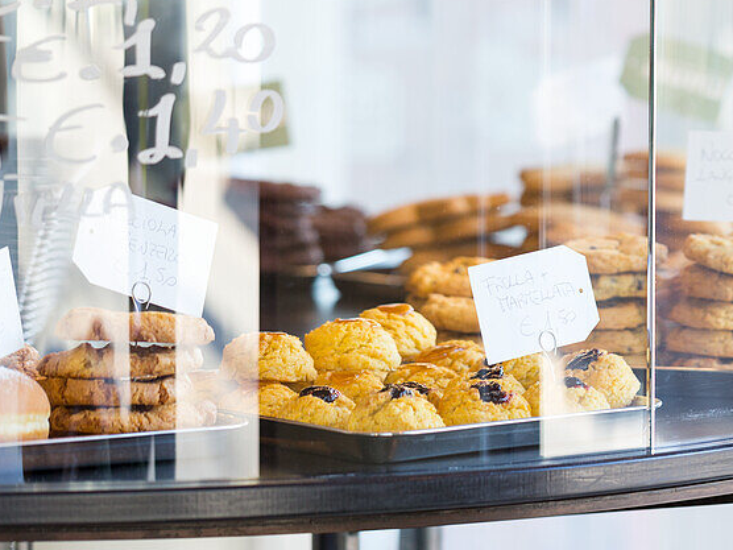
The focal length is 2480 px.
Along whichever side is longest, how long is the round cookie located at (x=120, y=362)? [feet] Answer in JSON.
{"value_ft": 0.3}
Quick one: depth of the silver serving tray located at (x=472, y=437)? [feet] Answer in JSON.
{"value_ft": 4.6}
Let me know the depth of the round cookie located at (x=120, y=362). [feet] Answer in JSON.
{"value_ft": 4.6}
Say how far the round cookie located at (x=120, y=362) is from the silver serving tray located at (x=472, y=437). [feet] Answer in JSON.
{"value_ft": 0.7}
